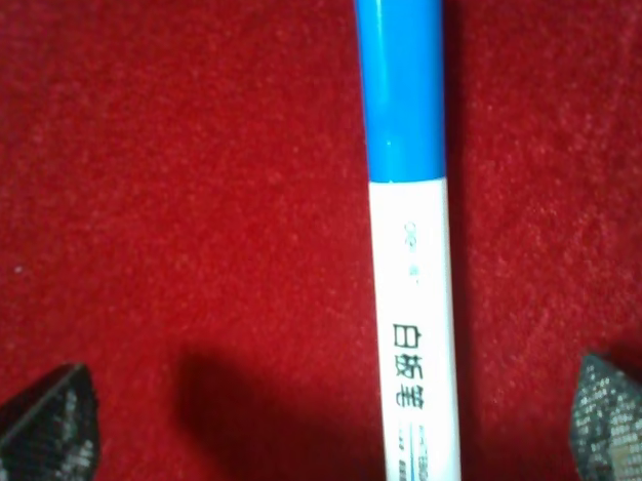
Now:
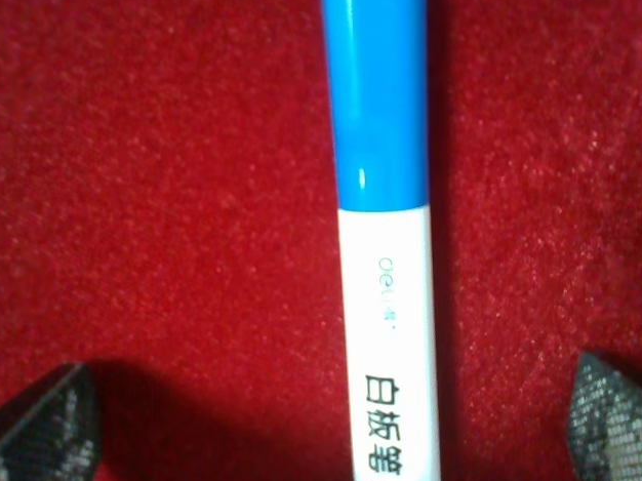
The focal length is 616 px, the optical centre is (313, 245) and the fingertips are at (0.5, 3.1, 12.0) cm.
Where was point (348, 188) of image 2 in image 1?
[377, 162]
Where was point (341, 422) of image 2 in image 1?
[371, 368]
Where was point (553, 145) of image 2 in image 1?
[552, 126]
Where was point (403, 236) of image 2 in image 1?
[425, 203]
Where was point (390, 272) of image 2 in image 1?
[414, 234]
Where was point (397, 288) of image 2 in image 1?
[420, 247]
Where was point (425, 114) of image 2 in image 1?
[442, 99]
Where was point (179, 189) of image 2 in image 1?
[234, 168]
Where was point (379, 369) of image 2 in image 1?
[405, 318]
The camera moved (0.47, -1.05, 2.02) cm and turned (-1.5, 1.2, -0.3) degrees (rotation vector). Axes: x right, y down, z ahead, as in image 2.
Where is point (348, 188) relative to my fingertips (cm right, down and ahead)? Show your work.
Match in image 1: (377, 162)
Lens distortion: small
Corrected for the turn = (377, 162) rotated by (1.5, -1.2, 0.3) degrees = (365, 146)
Parallax in y = 146 - 188 = -42 px
Pixels from centre = 146 - 245 = -99 px
Depth = (focal length * move down - pixels from centre * move ahead) / parallax = (616 * (-1.05) - (-99) * 2.02) / (-42) = (-646.8 - (-199.98)) / (-42) = -446.82 / (-42) = 10.6 cm
Right of the camera = (x - centre x) * depth / focal length = (348 - 313) * 10.6 / 616 = 0.6 cm
Down from the camera = (y - centre y) * depth / focal length = (188 - 245) * 10.6 / 616 = -1.0 cm
From the fingertips = (right, down, depth) - fingertips = (0.6, -1.0, 10.6) - (0.5, 3.1, 12.0) = (0.1, -4.1, -1.4) cm
Is that point where the fingertips would close? no
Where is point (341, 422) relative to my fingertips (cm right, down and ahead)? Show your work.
Match in image 1: (371, 368)
Lens distortion: small
Corrected for the turn = (371, 368) rotated by (1.5, -1.2, 0.3) degrees = (357, 351)
Parallax in y = 351 - 422 = -71 px
Pixels from centre = 351 - 245 = 106 px
Depth = (focal length * move down - pixels from centre * move ahead) / parallax = (616 * (-1.05) - 106 * 2.02) / (-71) = (-646.8 - 214.12) / (-71) = -860.92 / (-71) = 12.1 cm
Right of the camera = (x - centre x) * depth / focal length = (341 - 313) * 12.1 / 616 = 0.6 cm
Down from the camera = (y - centre y) * depth / focal length = (422 - 245) * 12.1 / 616 = 3.5 cm
From the fingertips = (right, down, depth) - fingertips = (0.6, 3.5, 12.1) - (0.5, 3.1, 12.0) = (0.1, 0.4, 0.1) cm
Is that point where the fingertips would close? yes
